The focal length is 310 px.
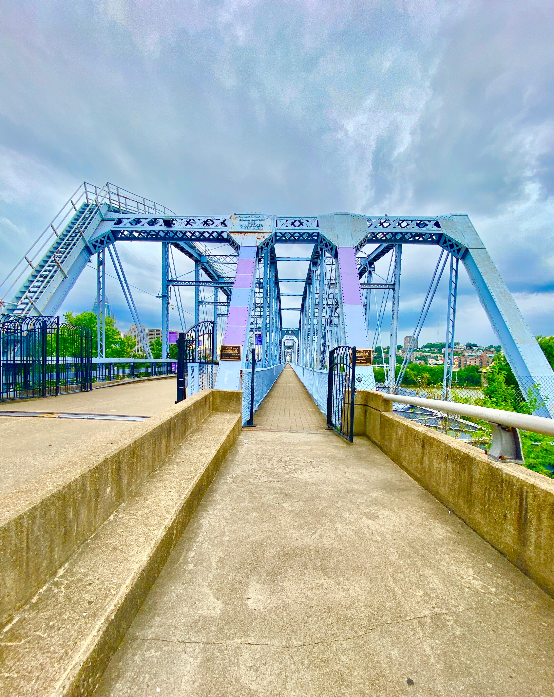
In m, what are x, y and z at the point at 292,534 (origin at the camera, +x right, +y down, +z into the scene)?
(0.13, 1.62, 2.59)

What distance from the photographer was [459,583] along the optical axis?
2.05 meters

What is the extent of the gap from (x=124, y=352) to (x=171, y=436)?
45702 mm

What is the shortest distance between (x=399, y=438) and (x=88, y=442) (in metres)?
4.94

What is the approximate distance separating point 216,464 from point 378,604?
2.55 meters

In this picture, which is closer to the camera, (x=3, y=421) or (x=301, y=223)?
(x=3, y=421)

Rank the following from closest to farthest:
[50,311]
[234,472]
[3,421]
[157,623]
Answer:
1. [157,623]
2. [234,472]
3. [3,421]
4. [50,311]

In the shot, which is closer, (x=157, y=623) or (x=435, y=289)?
(x=157, y=623)

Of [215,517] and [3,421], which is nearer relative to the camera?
[215,517]

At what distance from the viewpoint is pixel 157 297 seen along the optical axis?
2242 centimetres

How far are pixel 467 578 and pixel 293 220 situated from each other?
14406mm

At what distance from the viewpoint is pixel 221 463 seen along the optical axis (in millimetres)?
4339

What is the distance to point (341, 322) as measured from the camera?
505 inches

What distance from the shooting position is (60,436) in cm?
526

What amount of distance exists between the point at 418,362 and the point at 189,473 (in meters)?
18.9

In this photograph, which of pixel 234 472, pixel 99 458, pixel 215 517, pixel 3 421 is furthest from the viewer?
pixel 3 421

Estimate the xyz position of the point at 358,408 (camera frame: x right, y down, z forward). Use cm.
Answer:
(171, 127, 638)

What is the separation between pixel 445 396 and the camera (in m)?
9.67

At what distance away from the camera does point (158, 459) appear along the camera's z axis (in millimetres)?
3280

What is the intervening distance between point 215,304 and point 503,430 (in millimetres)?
28338

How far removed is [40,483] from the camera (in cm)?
176

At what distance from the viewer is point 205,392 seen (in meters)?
5.83

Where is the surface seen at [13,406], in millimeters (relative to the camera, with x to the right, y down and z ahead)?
(-7179, 1580, 8223)
